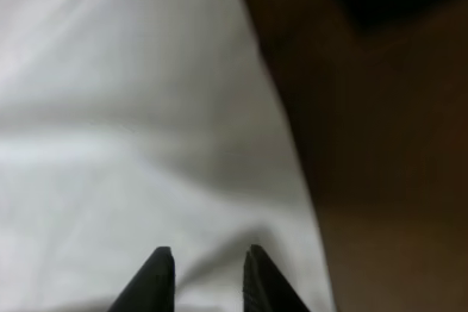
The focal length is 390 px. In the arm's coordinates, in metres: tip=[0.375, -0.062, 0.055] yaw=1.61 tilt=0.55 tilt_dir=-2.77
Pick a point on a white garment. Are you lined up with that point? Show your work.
White garment: pixel (61, 141)
Where the gripper would land: (240, 233)
Gap right in the picture ≈ -0.082 m
Gap up in the picture ≈ 0.039 m
Picture right, in the arm's axes = (cos(yaw), sin(yaw)) = (cos(1.61), sin(1.61)) = (-0.039, 0.999)
Picture up, in the arm's axes = (-sin(yaw), cos(yaw)) = (-0.999, -0.039)
Move = gap right * picture right + gap up * picture up = -0.082 * (-0.039, 0.999) + 0.039 * (-0.999, -0.039) = (-0.036, -0.083) m
New position = tip + move = (0.375, -0.062) + (-0.036, -0.083) = (0.339, -0.145) m
Distance to move = sqrt((-0.036)^2 + (-0.083)^2) = 0.090 m
Lined up (within 0.02 m)? 0.090 >= 0.02, so no
